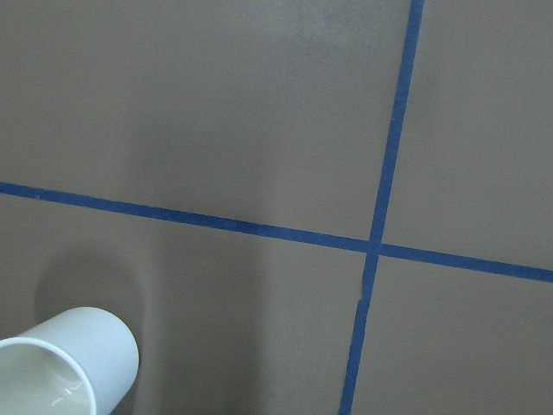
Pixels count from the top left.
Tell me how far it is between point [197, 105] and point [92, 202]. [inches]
about 4.8 inches
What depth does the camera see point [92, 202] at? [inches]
about 13.4 inches
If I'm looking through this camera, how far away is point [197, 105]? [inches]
about 13.0 inches
